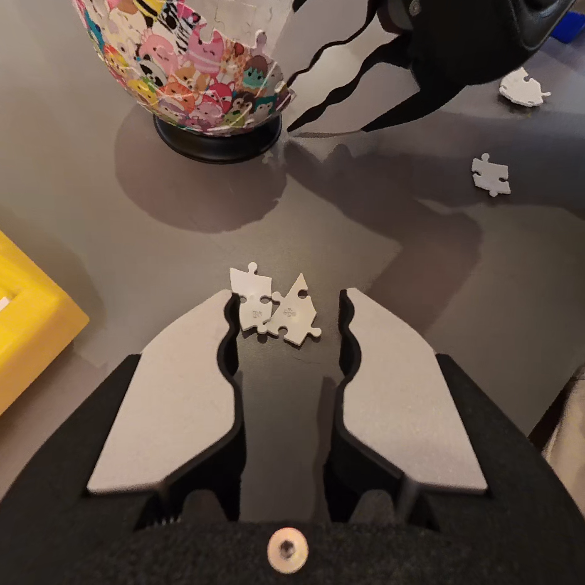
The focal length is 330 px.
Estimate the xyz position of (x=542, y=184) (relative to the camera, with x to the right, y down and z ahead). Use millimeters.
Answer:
(192, -81, 263)

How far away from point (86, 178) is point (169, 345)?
18.1 centimetres

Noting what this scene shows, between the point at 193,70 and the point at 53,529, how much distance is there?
0.182m

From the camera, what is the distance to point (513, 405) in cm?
18.3

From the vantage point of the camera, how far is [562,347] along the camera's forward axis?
20.3 centimetres

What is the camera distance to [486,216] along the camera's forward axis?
24.3 cm

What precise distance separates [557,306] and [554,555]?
21.4cm

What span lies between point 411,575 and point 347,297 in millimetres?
84

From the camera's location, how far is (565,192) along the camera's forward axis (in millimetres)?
262

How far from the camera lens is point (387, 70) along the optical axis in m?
0.192

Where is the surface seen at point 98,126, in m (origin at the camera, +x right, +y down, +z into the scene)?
(-0.133, -0.113, 0.241)

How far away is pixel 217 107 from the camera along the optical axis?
0.184 meters

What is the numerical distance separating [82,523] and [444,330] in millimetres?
194

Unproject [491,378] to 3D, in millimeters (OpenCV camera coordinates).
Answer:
(115, 50, 189)

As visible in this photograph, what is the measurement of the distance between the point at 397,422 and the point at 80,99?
29.7cm

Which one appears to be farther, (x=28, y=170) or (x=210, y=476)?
(x=28, y=170)

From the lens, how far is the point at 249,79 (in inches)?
6.91

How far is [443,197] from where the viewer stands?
0.810 ft

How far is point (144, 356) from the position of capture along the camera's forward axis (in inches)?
3.54
